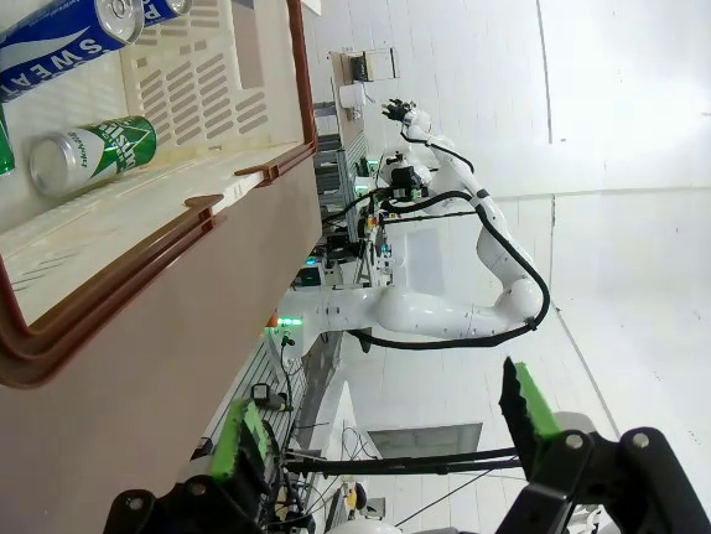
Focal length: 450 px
distance from the green can at pixel (89, 156) to the spot at (401, 372), in centimeters? Answer in a sentence.
Answer: The vector from the green can at pixel (89, 156) to the spot at (401, 372) has a length of 430 centimetres.
I'd like to know which is nearer the camera: the green can at pixel (89, 156) or the basket at pixel (157, 227). Answer in a sentence.
Answer: In the comparison between the green can at pixel (89, 156) and the basket at pixel (157, 227), the closer to the camera is the basket.
Is the spot at (401, 372) farther from the camera than the spot at (401, 508), or is it the other way around? Answer in a sentence.
Answer: Measured from the camera, the farther of the spot at (401, 372) and the spot at (401, 508) is the spot at (401, 372).
The spot at (285, 321): more than 210 centimetres from the lens or not? (Y/N)
Answer: N
